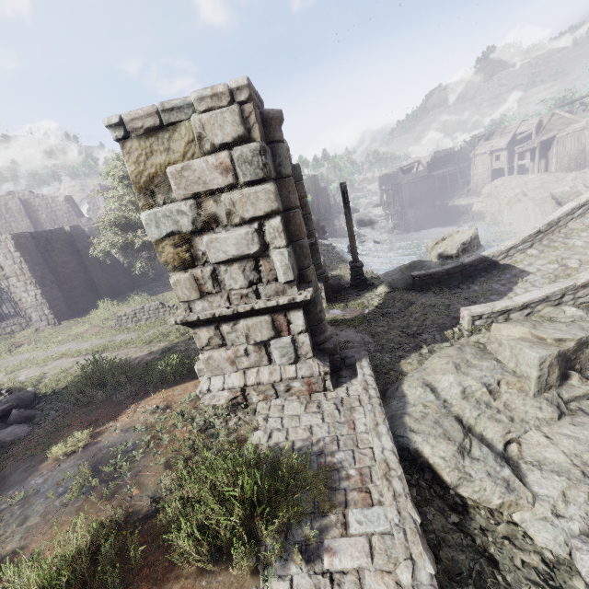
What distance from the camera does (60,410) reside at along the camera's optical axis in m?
8.16

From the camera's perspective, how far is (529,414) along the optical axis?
18.4ft

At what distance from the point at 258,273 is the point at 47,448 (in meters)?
6.18

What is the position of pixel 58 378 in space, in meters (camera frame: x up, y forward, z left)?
(-2.90, 10.13, 8.12)

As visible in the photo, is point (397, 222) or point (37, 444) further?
point (397, 222)

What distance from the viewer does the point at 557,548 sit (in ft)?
12.4

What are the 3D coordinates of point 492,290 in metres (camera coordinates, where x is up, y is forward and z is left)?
(0.14, 10.05, -6.77)

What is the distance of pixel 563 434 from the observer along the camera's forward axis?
5.12 m

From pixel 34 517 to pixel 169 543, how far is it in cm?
266

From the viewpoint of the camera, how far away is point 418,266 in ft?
41.6

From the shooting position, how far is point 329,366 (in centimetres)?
650

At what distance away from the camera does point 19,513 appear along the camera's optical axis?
491 centimetres

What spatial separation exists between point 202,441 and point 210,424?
17.4 inches

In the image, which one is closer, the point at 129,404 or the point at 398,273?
the point at 129,404

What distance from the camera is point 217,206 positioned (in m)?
5.46

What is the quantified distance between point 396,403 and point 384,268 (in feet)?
53.1

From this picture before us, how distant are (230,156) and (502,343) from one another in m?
7.15

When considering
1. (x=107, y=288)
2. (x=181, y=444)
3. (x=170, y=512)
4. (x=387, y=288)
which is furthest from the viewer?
(x=107, y=288)

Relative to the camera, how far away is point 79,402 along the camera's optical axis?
8023mm

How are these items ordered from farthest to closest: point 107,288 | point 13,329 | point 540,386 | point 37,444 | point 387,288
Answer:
point 107,288
point 13,329
point 387,288
point 37,444
point 540,386

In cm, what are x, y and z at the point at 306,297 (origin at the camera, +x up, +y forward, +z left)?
(-6, 573, -22)

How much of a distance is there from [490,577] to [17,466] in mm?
8659
